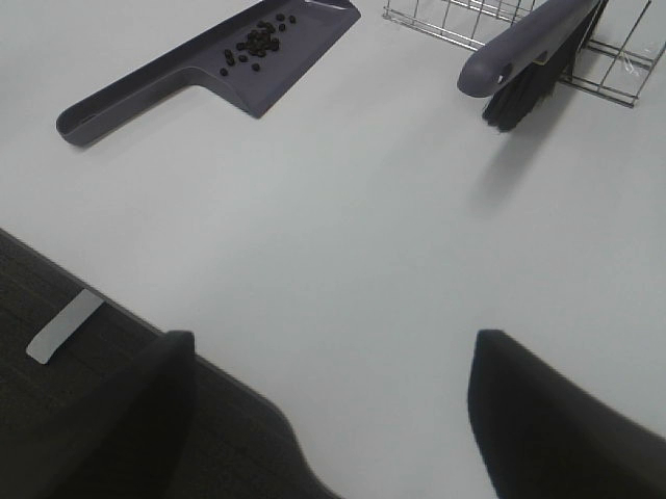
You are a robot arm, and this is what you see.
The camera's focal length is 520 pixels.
<question>How should I move — left/right, up/down — so the gripper aims at the brush at (518,68)? Answer in centimetres.</question>
<answer>right: 14.0 centimeters / up: 4.8 centimeters</answer>
<question>How much reach is still needed along the approach axis to get level with the brush at (518,68)? Answer in centimetres.</question>
<answer>approximately 29.2 centimeters</answer>
